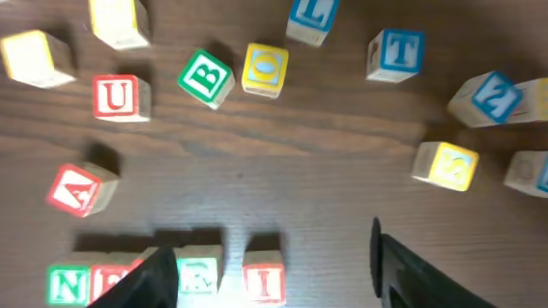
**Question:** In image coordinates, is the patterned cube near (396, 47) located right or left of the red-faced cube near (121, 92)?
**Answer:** right

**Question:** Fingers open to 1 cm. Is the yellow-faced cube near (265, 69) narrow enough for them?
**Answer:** no

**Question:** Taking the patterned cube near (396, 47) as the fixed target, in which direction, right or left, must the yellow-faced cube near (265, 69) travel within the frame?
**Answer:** right

